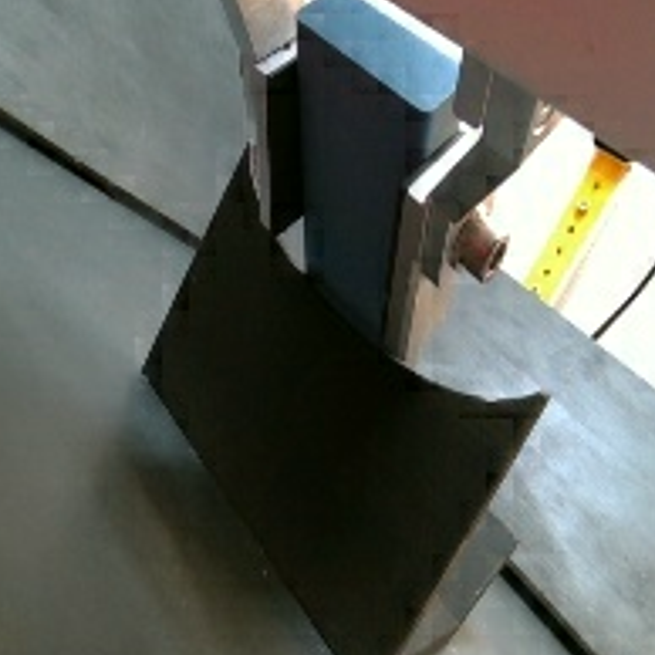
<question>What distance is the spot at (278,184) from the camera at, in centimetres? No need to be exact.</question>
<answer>15 centimetres</answer>
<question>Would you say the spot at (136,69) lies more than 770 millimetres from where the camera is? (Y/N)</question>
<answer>N</answer>
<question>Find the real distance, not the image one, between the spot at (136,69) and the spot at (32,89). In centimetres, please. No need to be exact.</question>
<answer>10 centimetres</answer>
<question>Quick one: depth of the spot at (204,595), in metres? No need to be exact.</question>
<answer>0.12 metres</answer>
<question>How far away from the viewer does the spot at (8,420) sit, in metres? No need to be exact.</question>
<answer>0.12 metres</answer>
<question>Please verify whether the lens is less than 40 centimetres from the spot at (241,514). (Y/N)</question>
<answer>Y</answer>
